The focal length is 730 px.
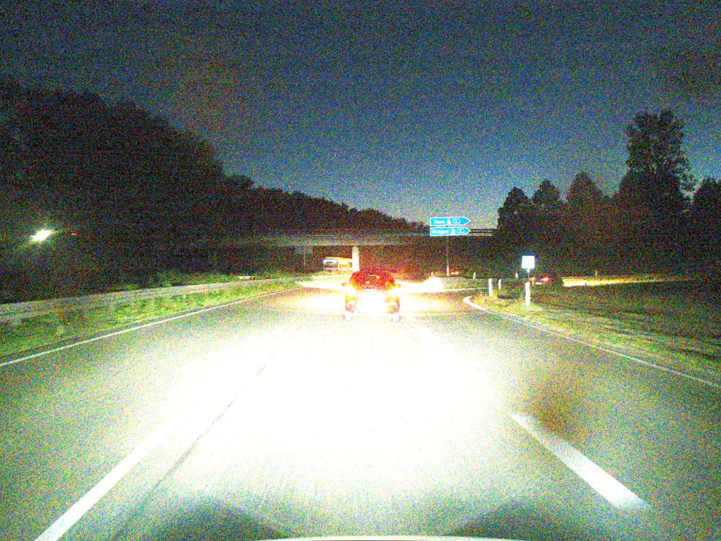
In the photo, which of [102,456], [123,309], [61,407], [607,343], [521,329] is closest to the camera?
[102,456]

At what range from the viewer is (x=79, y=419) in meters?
7.36

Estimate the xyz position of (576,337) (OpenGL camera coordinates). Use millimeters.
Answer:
(5162, -1529, -17370)

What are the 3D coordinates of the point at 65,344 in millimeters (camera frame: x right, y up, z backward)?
(-5667, -1356, -13974)

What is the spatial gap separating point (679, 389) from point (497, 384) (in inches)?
95.1

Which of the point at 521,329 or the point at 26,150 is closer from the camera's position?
the point at 521,329

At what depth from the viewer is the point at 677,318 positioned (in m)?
25.1

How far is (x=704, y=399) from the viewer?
9085 mm

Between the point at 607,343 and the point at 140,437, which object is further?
the point at 607,343

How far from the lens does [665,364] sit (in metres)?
12.5

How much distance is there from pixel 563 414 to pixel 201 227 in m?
71.8

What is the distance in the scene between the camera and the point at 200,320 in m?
20.9

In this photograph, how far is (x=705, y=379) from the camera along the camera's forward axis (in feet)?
35.3

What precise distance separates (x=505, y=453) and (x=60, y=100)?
225 feet

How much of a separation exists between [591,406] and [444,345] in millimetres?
6777

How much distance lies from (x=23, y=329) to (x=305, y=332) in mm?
6190

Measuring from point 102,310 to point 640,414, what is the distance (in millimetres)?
17125

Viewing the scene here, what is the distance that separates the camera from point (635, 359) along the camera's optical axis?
13.0m

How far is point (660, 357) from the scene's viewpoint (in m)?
13.4

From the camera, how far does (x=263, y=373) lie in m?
10.6

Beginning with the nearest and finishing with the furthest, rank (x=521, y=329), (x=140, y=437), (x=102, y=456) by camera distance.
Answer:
(x=102, y=456) → (x=140, y=437) → (x=521, y=329)

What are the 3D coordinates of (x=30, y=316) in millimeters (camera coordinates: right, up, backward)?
(-6517, -875, -14410)

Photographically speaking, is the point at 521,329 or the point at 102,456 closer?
the point at 102,456
